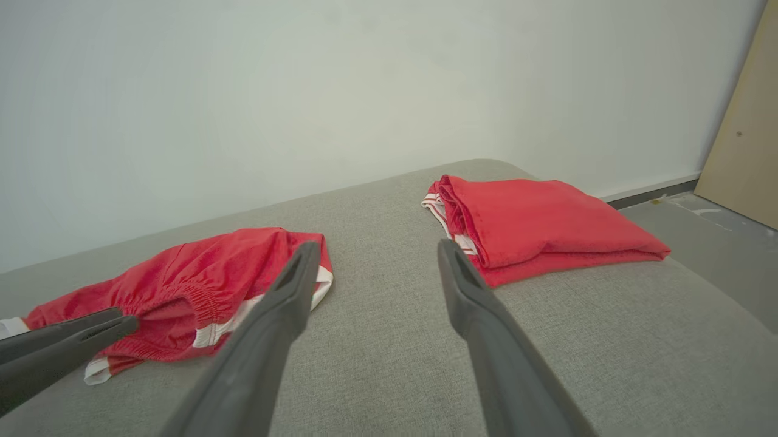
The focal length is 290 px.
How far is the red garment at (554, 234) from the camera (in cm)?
28.7
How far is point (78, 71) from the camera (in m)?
0.49
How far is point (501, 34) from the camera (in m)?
0.60
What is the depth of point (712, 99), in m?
0.78
